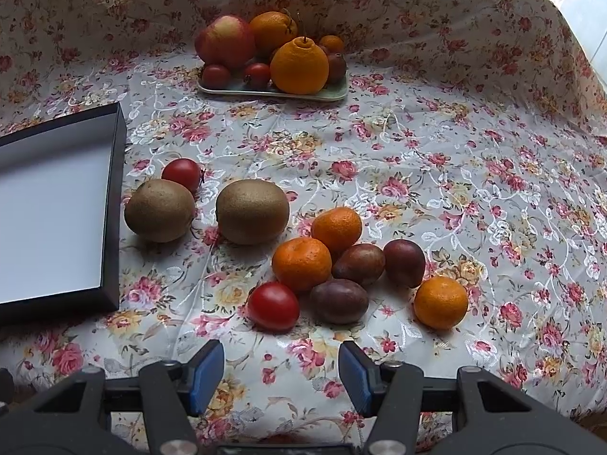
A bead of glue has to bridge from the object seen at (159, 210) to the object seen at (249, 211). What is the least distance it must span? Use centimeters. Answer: 2.0
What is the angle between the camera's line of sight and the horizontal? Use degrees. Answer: 55
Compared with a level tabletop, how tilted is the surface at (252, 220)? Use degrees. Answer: 50
